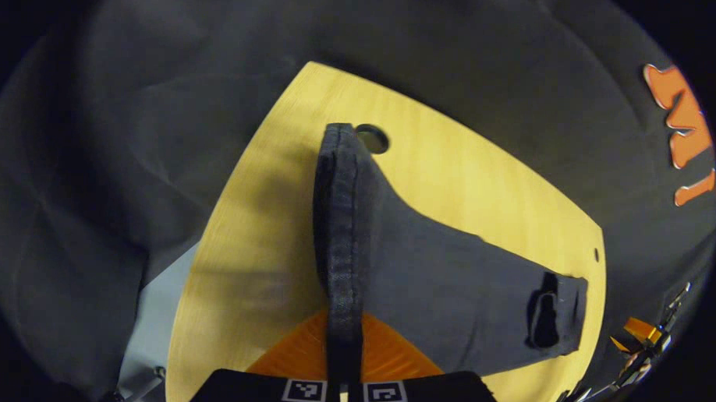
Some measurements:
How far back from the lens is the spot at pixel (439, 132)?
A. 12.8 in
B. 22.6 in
A
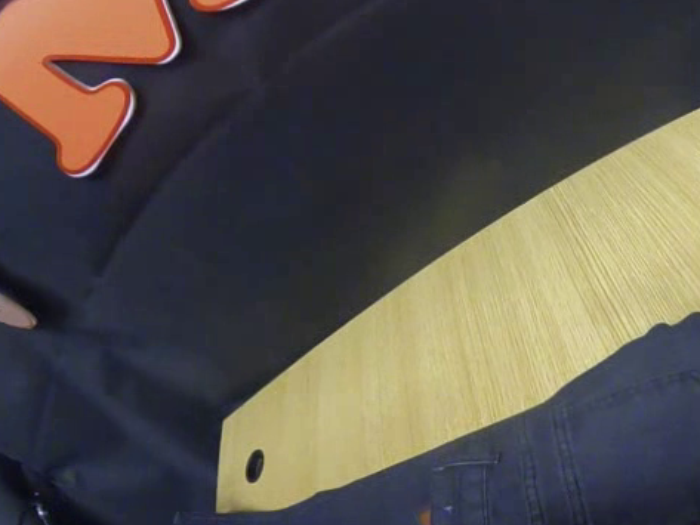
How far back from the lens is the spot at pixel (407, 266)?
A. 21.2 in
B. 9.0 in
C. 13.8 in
A
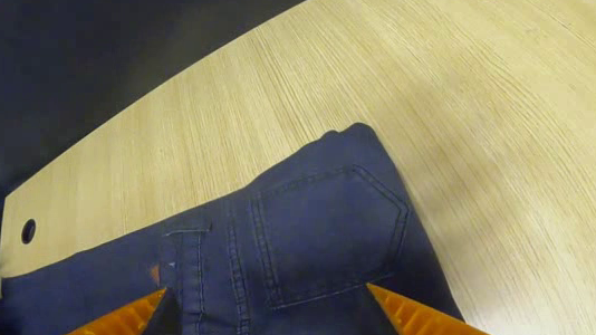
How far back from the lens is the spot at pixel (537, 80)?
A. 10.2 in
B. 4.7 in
A
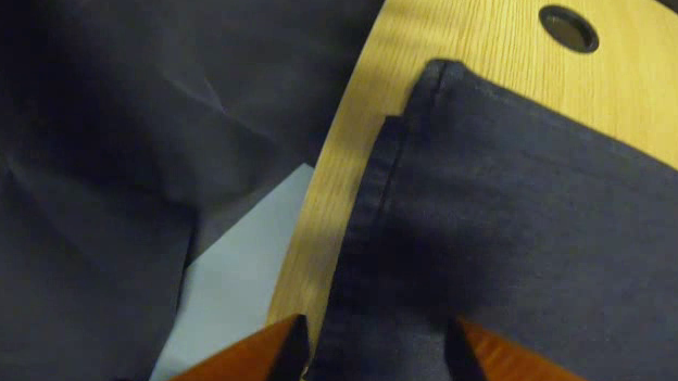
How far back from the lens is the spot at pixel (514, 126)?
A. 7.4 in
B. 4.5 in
A
